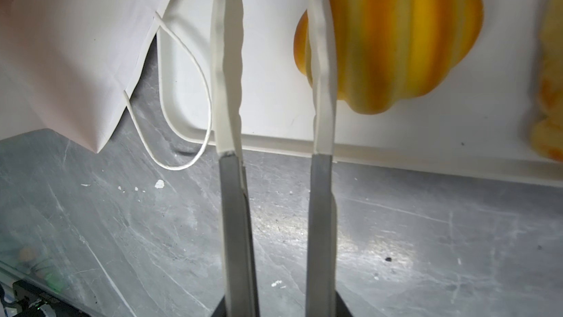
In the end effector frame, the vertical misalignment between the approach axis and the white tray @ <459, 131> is 46 millimeters up.
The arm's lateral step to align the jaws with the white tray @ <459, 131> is 107 millimeters right.
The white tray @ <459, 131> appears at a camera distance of 134 millimeters.
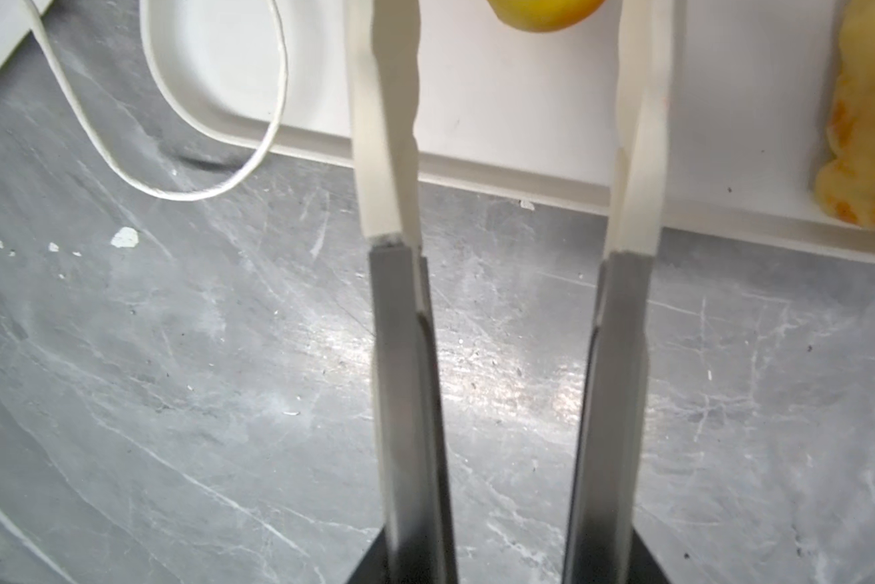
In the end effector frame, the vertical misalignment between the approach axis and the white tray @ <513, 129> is 59 millimeters up.
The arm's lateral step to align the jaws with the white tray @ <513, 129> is 6 millimeters right.
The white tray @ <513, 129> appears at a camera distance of 170 millimeters.
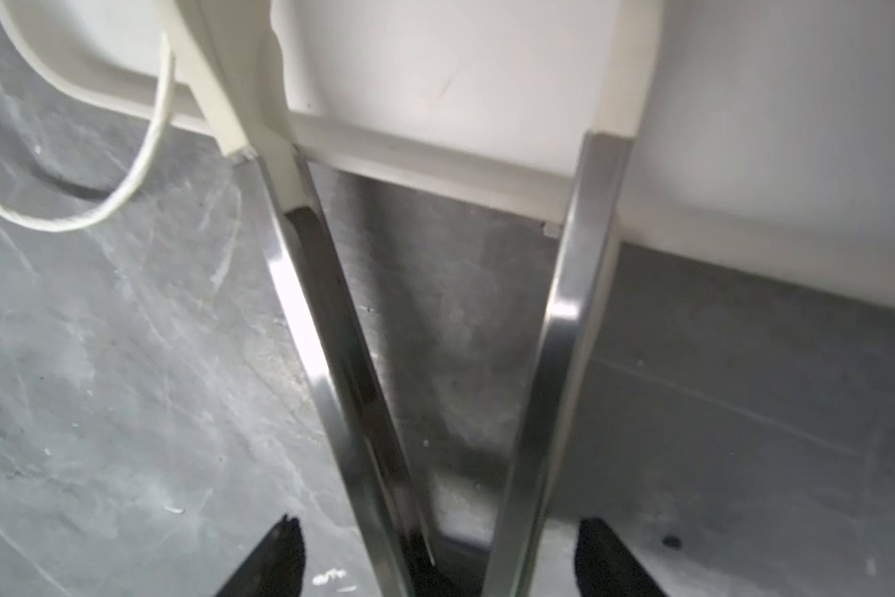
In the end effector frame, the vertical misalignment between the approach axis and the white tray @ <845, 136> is 72 millimeters up.
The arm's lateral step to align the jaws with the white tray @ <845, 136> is 81 millimeters right.
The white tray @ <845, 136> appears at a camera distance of 87 millimeters.
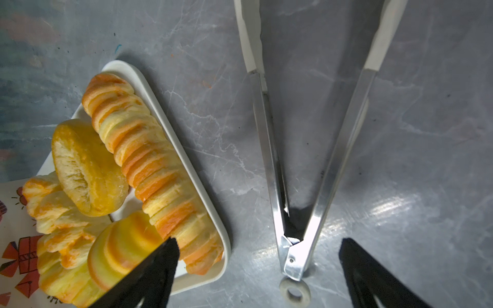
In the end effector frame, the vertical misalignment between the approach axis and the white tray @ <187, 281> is 115 millimeters down.
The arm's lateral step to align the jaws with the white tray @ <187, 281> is 74 millimeters left.
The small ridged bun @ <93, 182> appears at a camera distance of 159 millimeters.
